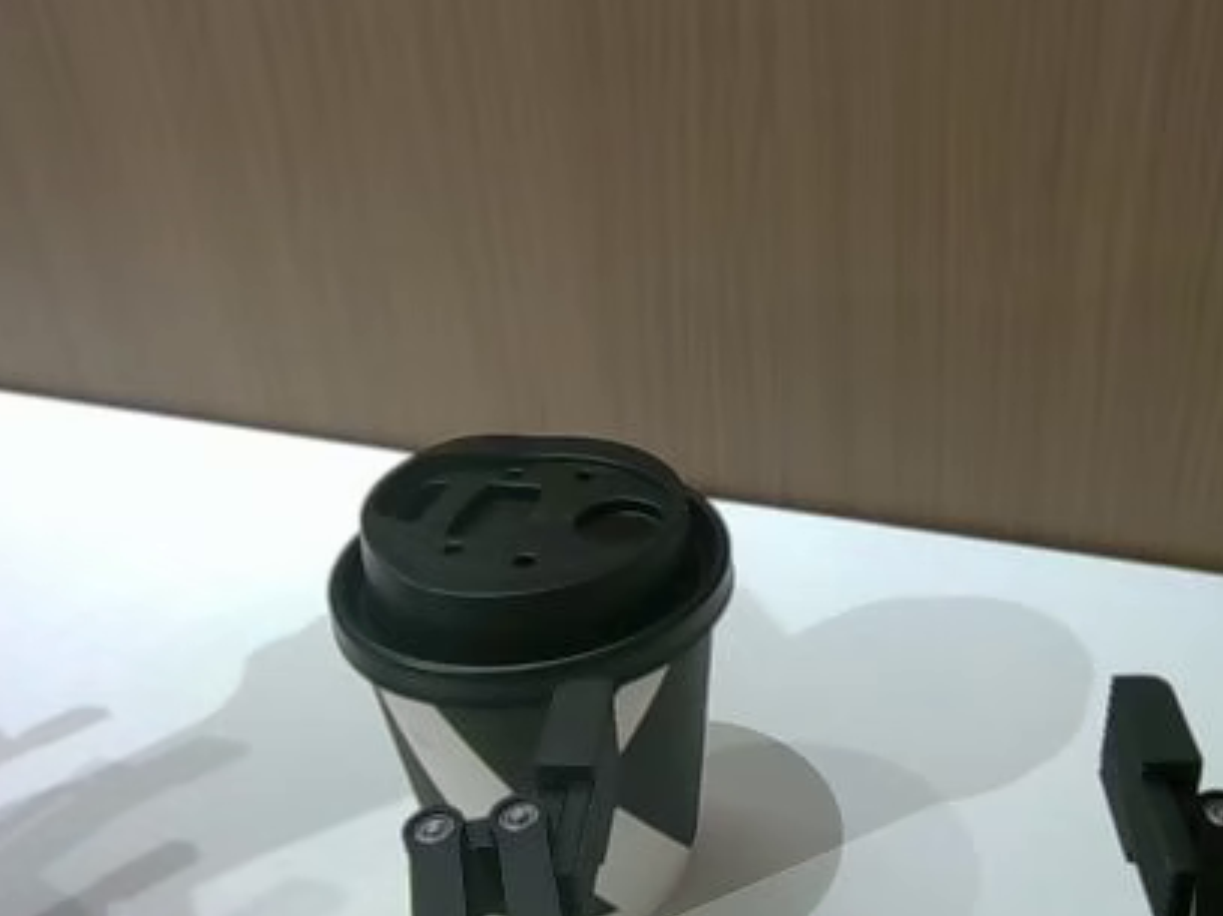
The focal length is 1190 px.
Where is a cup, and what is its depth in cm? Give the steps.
Position in the image: (512, 572)
Endpoints: (345, 654), (705, 704)
Apparent size = √((705 − 345)² + (704 − 654)²) = 363 px
Actual size ≈ 7.9 cm
Depth = focal length × actual size / apparent size = 1190 × 7.9 / 363 = 25.9 cm
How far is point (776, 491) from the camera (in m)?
0.47
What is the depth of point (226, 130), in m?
0.47
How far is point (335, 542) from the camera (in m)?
0.45
